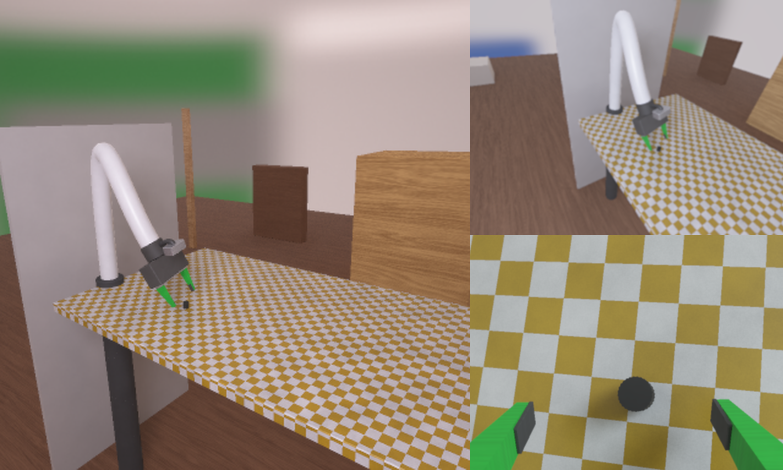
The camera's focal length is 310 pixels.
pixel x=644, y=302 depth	175 mm.
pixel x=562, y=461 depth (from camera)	168 mm.
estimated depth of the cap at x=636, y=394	150 mm.
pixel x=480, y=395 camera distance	182 mm.
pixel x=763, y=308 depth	164 mm.
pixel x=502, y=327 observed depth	187 mm.
